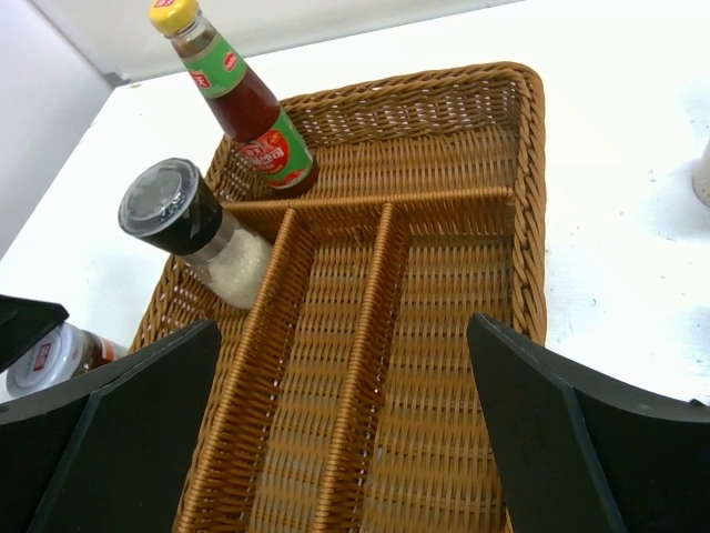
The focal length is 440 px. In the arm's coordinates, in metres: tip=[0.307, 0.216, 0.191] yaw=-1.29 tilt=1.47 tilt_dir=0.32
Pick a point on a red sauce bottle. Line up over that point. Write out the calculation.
Red sauce bottle: pixel (252, 119)
Going straight down, the gripper lands at: (445, 432)
Error right in the picture ≈ -0.105 m
Error up in the picture ≈ 0.226 m
Picture right, in the arm's axes = (cos(yaw), sin(yaw)) = (cos(-1.29), sin(-1.29)) = (0.277, -0.961)
Picture up, in the arm's axes = (-sin(yaw), cos(yaw)) = (0.961, 0.277)
Move = error right × picture right + error up × picture up = -0.105 × (0.277, -0.961) + 0.226 × (0.961, 0.277) = (0.188, 0.164) m
New position = tip + move = (0.307, 0.216) + (0.188, 0.164) = (0.495, 0.380) m
Length of the move = √(0.188² + 0.164²) = 0.249 m
Lined up already (within 0.02 m)? 0.249 ≥ 0.02, so no
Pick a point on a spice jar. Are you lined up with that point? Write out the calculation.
Spice jar: pixel (68, 352)
Going straight down, the gripper lands at: (445, 432)
Error right in the picture ≈ -0.257 m
Error up in the picture ≈ 0.062 m
Picture right, in the arm's axes = (cos(yaw), sin(yaw)) = (cos(-1.29), sin(-1.29)) = (0.277, -0.961)
Picture up, in the arm's axes = (-sin(yaw), cos(yaw)) = (0.961, 0.277)
Move = error right × picture right + error up × picture up = -0.257 × (0.277, -0.961) + 0.062 × (0.961, 0.277) = (-0.012, 0.264) m
New position = tip + move = (0.307, 0.216) + (-0.012, 0.264) = (0.295, 0.480) m
Length of the move = √((-0.012)² + 0.264²) = 0.264 m
Lined up (within 0.02 m)? 0.264 ≥ 0.02, so no
